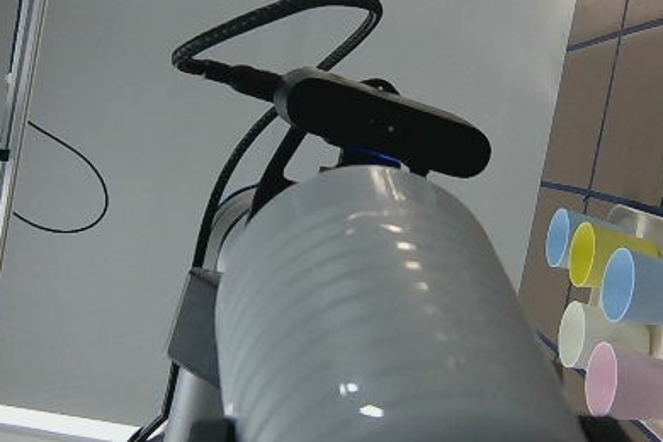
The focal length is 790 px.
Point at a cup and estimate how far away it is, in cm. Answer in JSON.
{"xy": [628, 383], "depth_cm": 77.3}
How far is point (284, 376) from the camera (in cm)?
12.9
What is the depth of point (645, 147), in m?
1.004
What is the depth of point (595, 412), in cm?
80.2
